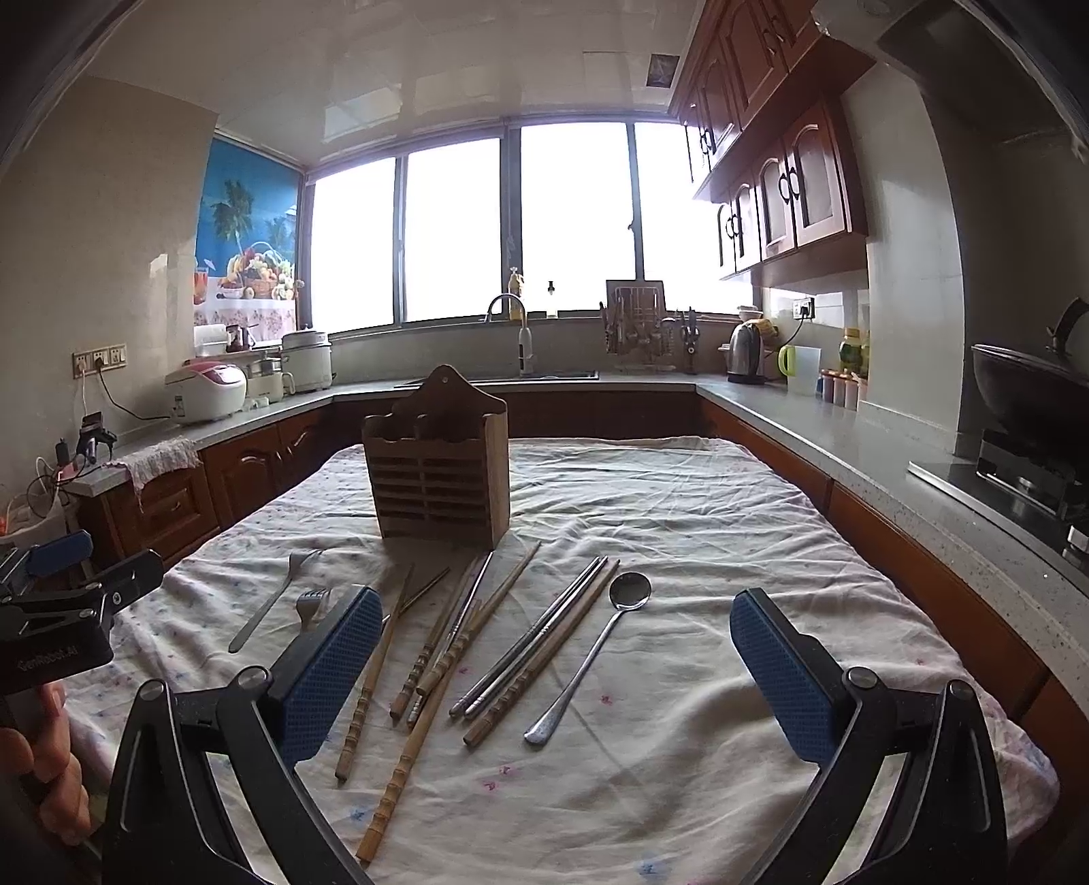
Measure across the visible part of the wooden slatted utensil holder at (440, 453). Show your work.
Actual size ~ 18.8 cm
Opposite edges: (434, 370), (437, 538)
Size in pixels = sqrt((437 - 434)**2 + (538 - 370)**2) = 168 px
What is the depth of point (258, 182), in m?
1.473
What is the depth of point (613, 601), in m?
0.329
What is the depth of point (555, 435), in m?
1.504
